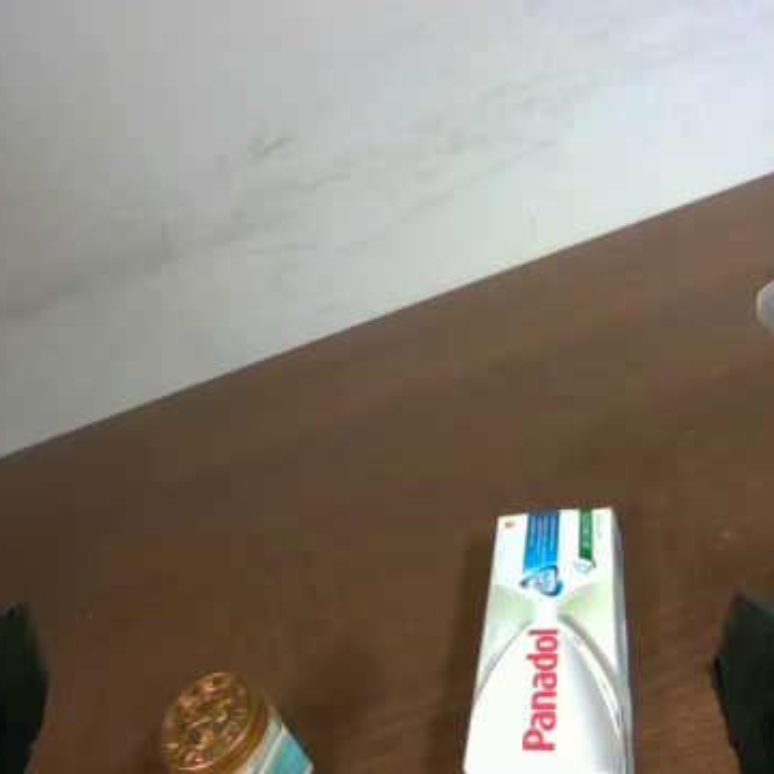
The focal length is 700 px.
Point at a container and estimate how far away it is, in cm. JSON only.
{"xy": [224, 734], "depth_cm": 22.9}
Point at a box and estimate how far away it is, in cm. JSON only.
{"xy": [549, 706], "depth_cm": 23.4}
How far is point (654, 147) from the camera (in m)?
0.586
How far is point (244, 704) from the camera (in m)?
0.236
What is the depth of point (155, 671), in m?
0.351
